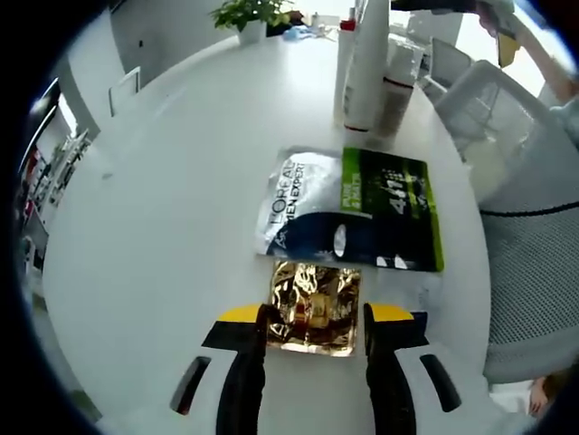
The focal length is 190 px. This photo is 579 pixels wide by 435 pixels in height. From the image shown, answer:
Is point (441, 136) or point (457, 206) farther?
point (441, 136)

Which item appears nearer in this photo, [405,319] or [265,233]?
[405,319]

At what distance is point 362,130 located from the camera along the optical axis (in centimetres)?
15.4

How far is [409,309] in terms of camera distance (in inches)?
4.64

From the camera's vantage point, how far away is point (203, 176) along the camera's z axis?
0.177 meters

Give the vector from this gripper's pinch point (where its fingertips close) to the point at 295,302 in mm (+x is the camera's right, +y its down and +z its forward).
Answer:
(-6, 3, -1)

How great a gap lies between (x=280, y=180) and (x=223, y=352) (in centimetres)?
14.2

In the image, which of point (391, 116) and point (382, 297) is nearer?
point (382, 297)

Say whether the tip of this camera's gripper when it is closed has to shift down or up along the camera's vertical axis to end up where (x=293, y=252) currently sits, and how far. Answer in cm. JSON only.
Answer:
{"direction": "up", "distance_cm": 2.9}

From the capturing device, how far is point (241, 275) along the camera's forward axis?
0.133m

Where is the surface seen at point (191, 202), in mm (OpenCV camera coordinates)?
(-115, -20, 163)

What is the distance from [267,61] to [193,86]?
0.199 meters

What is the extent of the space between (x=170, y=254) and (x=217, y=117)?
0.669 ft

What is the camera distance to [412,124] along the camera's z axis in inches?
8.38

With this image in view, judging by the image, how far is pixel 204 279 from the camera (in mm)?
131

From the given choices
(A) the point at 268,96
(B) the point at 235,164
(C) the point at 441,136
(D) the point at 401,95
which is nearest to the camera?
(D) the point at 401,95

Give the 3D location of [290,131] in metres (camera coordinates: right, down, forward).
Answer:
(-0.020, -0.104, 0.200)

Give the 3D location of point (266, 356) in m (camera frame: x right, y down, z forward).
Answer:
(-0.029, 0.092, 0.107)

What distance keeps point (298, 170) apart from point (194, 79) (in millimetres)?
501

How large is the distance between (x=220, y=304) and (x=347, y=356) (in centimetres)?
9.9

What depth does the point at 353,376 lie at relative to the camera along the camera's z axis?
0.099 metres

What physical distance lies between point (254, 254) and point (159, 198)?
14.1 centimetres

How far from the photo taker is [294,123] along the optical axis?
0.208m

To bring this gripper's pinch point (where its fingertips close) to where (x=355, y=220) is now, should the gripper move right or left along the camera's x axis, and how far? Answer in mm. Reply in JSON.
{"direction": "right", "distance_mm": 40}

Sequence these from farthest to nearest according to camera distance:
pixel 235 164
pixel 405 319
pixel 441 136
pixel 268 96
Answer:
pixel 268 96
pixel 441 136
pixel 235 164
pixel 405 319

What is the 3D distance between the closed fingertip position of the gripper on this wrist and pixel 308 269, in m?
0.020

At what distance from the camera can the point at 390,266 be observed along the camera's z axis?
132mm
